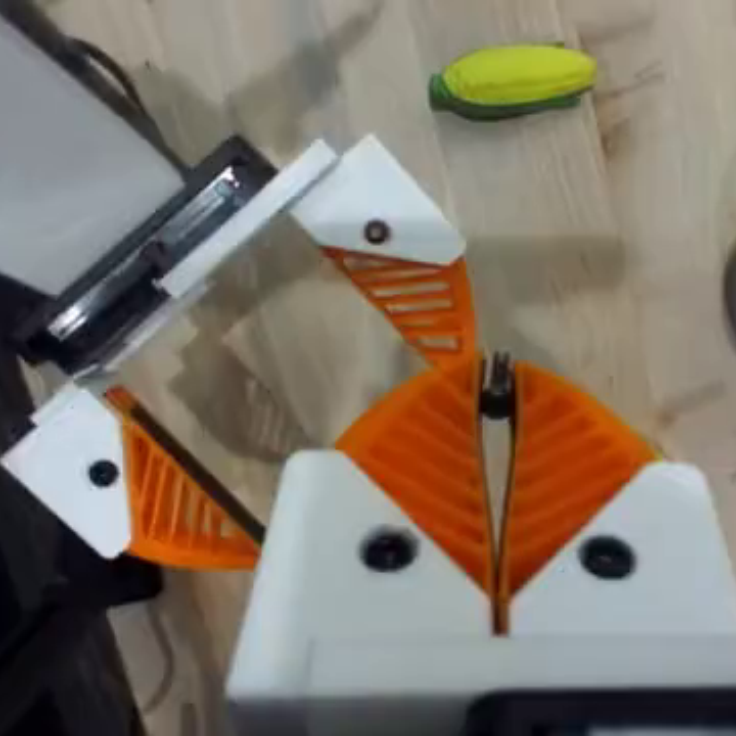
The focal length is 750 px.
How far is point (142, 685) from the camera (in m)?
0.466
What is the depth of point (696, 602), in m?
0.122
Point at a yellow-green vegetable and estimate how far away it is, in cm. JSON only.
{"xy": [510, 80], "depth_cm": 39.9}
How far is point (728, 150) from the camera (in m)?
0.441
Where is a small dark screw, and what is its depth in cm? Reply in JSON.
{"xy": [105, 471], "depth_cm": 26.2}
